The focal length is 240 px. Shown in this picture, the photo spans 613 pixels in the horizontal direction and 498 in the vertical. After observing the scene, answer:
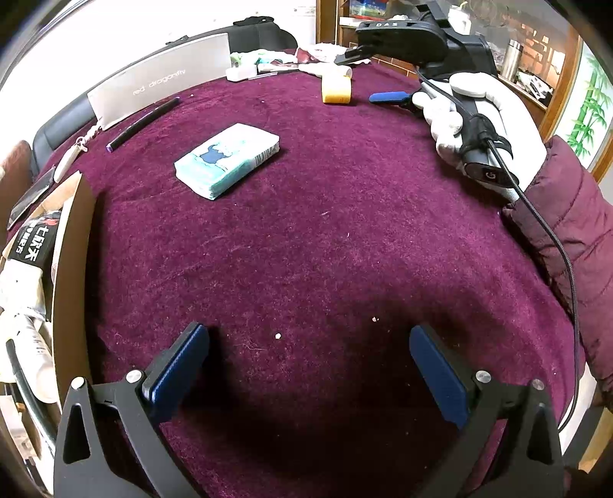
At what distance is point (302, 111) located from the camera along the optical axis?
234 millimetres

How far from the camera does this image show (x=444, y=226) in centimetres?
14.6

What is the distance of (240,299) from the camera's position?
12.0 cm

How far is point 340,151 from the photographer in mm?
188

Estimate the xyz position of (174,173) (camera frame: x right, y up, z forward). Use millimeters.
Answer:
(-121, 78, 179)

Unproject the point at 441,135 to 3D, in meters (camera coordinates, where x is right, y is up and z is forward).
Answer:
(0.093, 0.086, 0.127)

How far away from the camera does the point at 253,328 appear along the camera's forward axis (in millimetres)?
113

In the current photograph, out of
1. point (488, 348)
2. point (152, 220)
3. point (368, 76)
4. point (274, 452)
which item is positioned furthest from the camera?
point (368, 76)

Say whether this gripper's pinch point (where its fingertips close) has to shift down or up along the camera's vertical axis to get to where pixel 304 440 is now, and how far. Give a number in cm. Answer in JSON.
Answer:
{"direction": "down", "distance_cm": 4.8}

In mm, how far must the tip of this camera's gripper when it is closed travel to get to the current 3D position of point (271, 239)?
53

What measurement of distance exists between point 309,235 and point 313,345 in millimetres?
65

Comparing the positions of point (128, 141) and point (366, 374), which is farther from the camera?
point (128, 141)

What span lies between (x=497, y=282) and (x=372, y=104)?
25.7 cm

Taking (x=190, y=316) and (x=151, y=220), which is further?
(x=151, y=220)

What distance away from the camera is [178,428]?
82mm

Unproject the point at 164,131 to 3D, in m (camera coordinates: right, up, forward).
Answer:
(-0.184, 0.165, 0.230)

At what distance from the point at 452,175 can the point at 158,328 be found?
0.26m

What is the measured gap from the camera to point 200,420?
86 millimetres

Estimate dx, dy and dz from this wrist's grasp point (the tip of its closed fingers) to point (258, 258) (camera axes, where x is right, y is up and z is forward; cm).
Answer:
(-2.8, 3.5, 0.3)

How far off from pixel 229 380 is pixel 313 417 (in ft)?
0.14

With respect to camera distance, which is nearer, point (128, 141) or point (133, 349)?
point (133, 349)

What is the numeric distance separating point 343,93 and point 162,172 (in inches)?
8.63

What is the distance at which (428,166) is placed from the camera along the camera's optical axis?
183 mm

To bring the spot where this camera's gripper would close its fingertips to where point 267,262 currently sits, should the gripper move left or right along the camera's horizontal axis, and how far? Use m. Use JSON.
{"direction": "left", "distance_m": 0.023}

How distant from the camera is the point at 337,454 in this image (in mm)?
80

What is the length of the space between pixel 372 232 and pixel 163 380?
136 mm

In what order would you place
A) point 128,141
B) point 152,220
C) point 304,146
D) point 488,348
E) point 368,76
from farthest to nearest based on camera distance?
point 368,76 > point 128,141 > point 304,146 > point 152,220 > point 488,348
